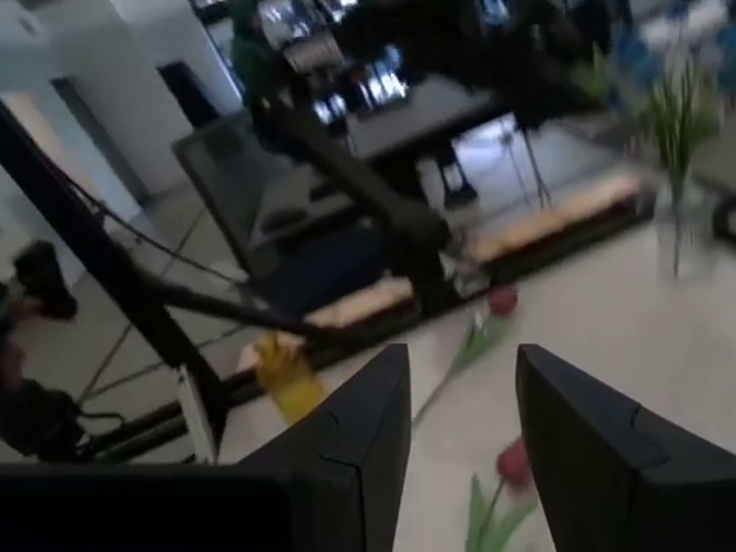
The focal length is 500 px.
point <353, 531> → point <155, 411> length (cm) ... 86.5
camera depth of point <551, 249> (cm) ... 73.9
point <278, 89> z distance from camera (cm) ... 67.3
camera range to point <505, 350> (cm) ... 61.5
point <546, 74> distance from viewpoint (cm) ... 46.2
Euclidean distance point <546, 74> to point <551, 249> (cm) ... 33.4
